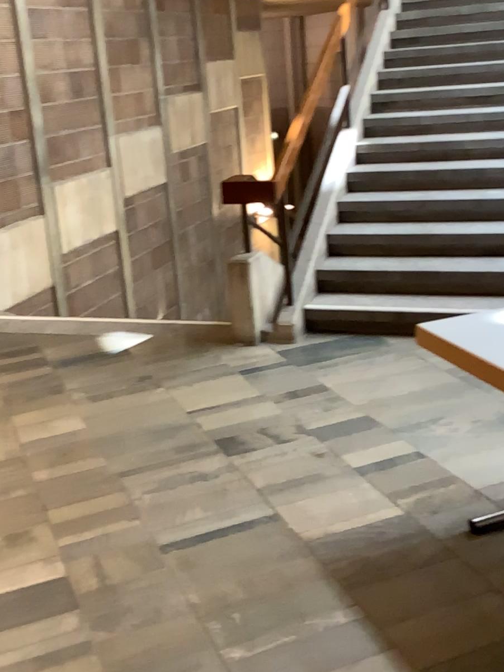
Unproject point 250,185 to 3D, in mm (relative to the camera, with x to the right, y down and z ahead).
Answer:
(-6, -842, 4931)

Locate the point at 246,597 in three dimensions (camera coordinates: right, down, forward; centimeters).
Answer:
(-2, 80, 278)

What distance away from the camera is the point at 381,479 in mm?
3441

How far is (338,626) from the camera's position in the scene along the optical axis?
2.62 meters

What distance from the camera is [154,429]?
4040 millimetres

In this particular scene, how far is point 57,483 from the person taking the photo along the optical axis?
11.8 ft

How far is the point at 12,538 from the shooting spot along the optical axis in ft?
10.6

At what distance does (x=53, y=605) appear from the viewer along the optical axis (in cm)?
282

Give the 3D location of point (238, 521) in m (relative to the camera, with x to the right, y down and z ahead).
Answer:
(-0.05, 0.66, 3.22)

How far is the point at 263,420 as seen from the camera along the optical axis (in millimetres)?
4041

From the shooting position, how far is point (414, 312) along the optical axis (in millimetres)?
4930

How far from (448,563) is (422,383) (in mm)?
1522

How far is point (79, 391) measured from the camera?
14.9ft
